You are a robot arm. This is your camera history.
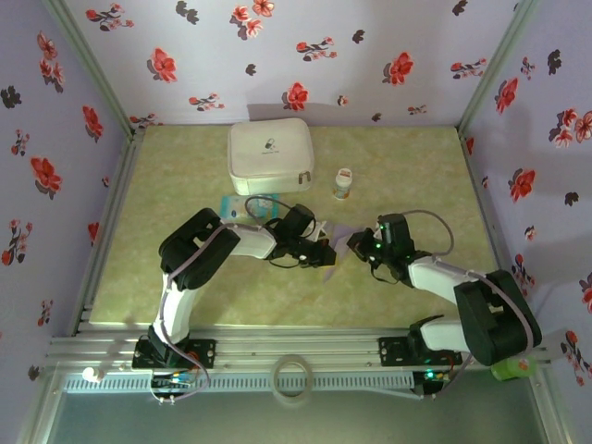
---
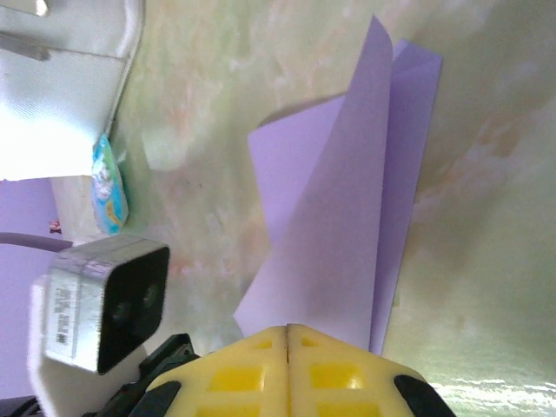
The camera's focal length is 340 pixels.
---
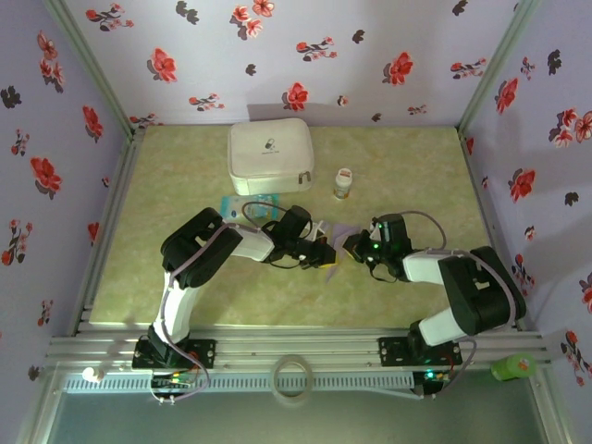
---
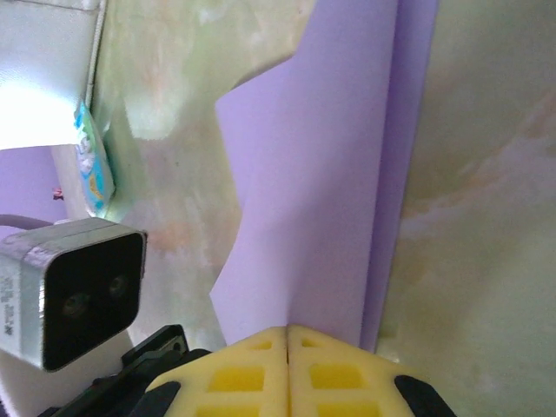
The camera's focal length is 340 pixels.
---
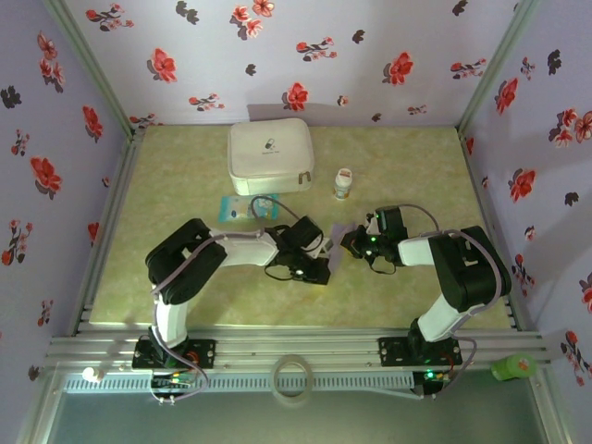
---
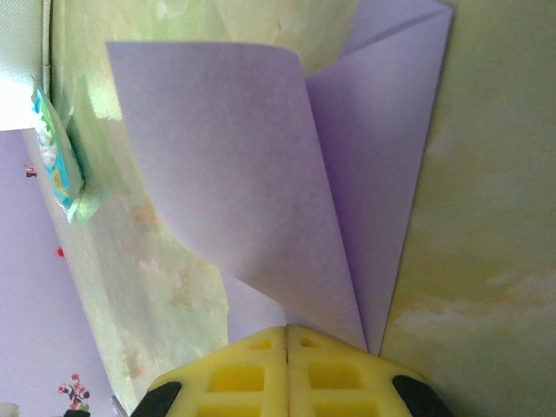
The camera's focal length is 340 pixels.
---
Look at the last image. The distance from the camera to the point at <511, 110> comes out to 0.042m.
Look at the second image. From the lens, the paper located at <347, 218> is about 0.109m away.
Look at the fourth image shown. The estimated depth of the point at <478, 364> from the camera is 0.071m.
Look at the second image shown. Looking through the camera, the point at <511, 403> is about 0.090m away.
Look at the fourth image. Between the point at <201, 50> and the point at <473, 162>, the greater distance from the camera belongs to the point at <201, 50>.
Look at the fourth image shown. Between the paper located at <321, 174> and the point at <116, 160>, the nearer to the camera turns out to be the paper located at <321, 174>.
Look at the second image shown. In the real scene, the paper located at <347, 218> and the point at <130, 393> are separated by 0.113m, point to point.
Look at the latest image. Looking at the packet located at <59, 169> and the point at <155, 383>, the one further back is the packet located at <59, 169>.
